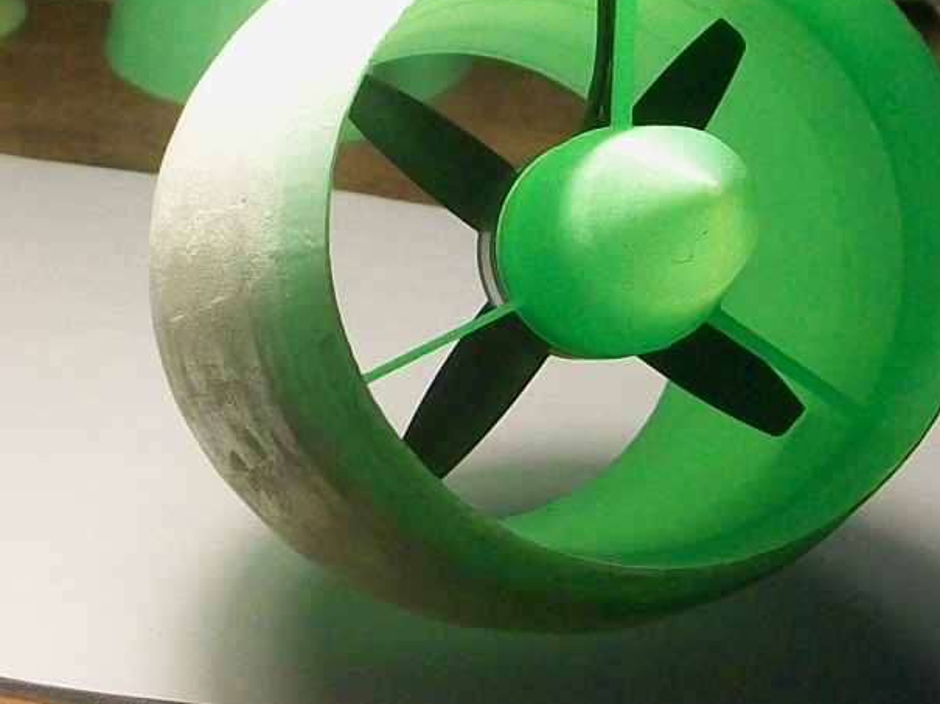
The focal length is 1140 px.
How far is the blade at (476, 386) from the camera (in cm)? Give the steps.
Edge pixels: (524, 324), (417, 457)
True size: about 2.4 cm
Apparent size = sqrt((524 - 417)^2 + (457 - 324)^2) = 171 px
Depth = focal length * true size / apparent size = 1140 * 2.4 / 171 = 16.0 cm
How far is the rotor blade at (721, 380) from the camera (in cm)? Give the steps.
Edge pixels: (672, 344), (793, 426)
True size: about 2.3 cm
Apparent size = sqrt((793 - 672)^2 + (426 - 344)^2) = 146 px
Depth = focal length * true size / apparent size = 1140 * 2.3 / 146 = 18.0 cm
